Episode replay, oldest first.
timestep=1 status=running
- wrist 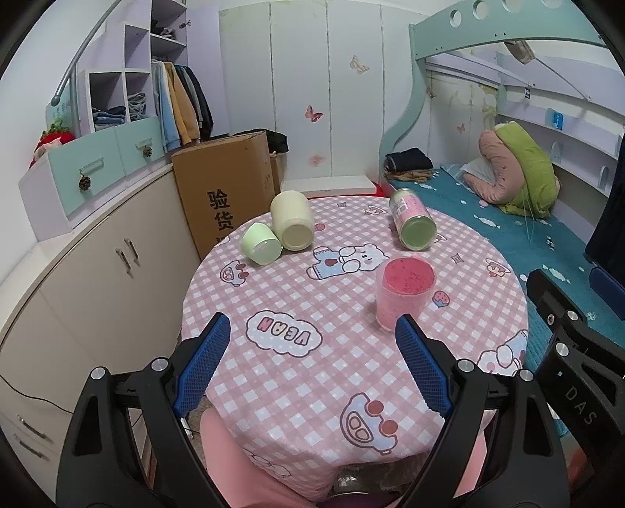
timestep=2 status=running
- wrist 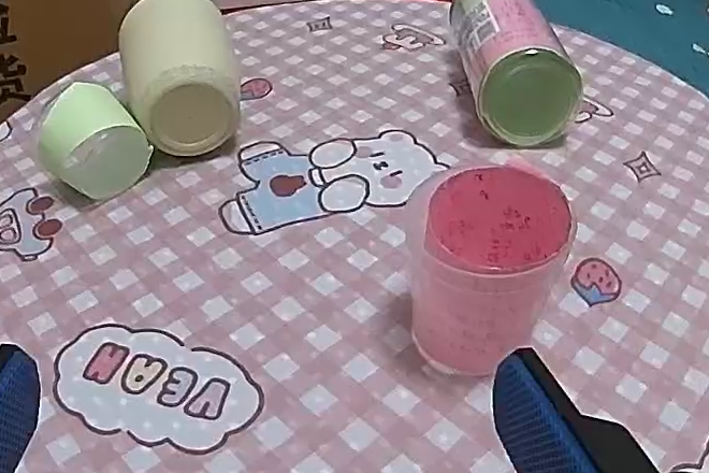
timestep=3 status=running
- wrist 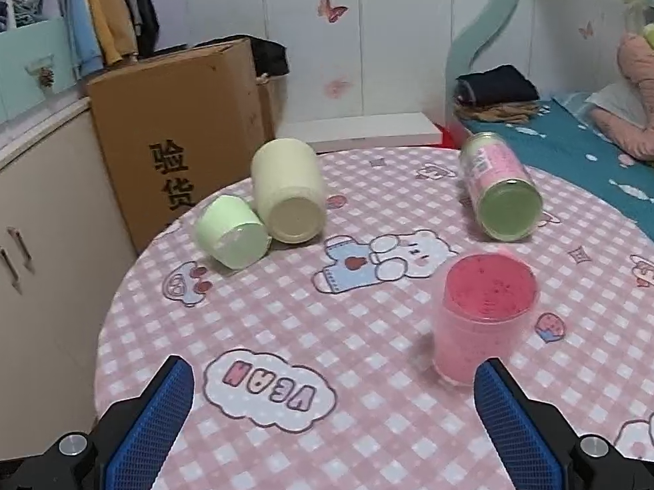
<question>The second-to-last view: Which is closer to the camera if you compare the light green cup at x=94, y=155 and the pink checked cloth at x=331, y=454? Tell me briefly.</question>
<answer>The pink checked cloth is in front.</answer>
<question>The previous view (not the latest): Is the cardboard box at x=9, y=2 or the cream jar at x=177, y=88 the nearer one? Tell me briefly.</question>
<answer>The cream jar.</answer>
